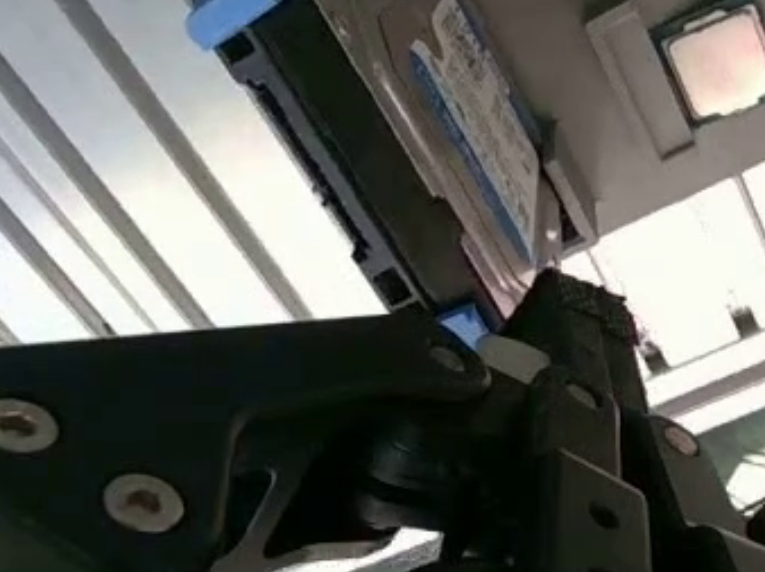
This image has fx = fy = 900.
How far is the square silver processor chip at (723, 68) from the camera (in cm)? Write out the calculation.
Real span ≈ 3.2 cm
Edges: (706, 17), (738, 109)
Apparent span = √((738 - 706)² + (109 - 17)²) = 97 px
Distance from the camera = focal length · real span / apparent span = 900 · 3.2 / 97 = 29.7 cm
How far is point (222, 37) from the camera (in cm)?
15.6
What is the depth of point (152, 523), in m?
0.072
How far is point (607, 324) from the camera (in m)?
0.154
